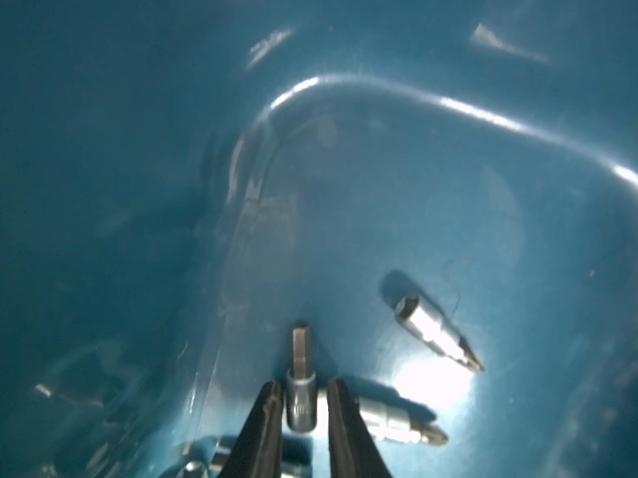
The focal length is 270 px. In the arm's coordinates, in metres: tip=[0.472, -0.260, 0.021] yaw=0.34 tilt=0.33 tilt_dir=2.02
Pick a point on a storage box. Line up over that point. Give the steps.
Storage box: at (438, 186)
Going straight down, the gripper lands at: (291, 390)
Gap right in the picture ≈ 0.044 m
Gap up in the picture ≈ 0.066 m
Picture right, in the arm's axes = (cos(yaw), sin(yaw)) = (cos(0.34), sin(0.34)) = (0.943, 0.333)
Picture up, in the arm's axes = (-sin(yaw), cos(yaw)) = (-0.333, 0.943)
Move = gap right · picture right + gap up · picture up = 0.044 · (0.943, 0.333) + 0.066 · (-0.333, 0.943) = (0.020, 0.077) m
New position = tip + move = (0.472, -0.260) + (0.020, 0.077) = (0.492, -0.183) m
Distance to move = √(0.020² + 0.077²) = 0.080 m
Lined up already (within 0.02 m)? 0.080 ≥ 0.02, so no
